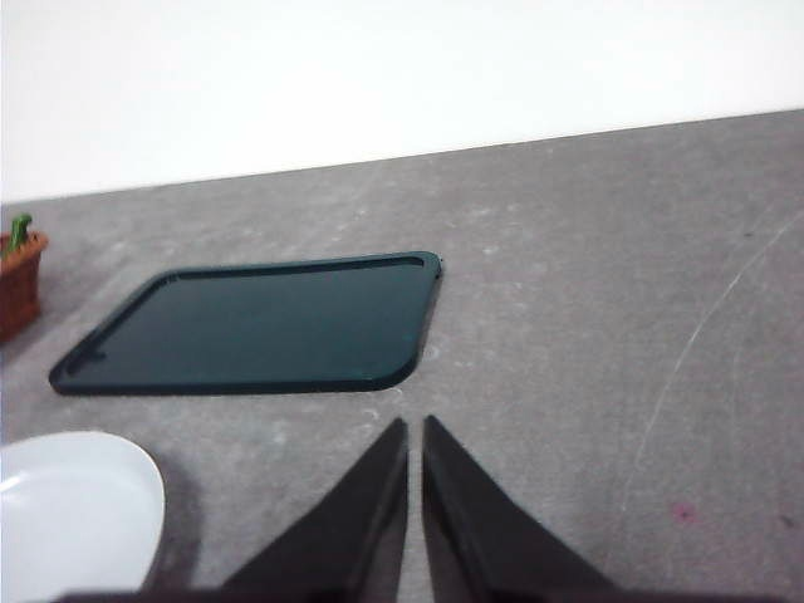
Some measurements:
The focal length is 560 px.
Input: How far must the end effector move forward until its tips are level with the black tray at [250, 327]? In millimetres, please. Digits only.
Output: 281
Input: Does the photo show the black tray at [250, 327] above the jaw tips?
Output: yes
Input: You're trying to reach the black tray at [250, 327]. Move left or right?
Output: left
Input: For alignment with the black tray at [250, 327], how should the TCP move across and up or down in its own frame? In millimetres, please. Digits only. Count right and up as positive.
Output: -120, -99
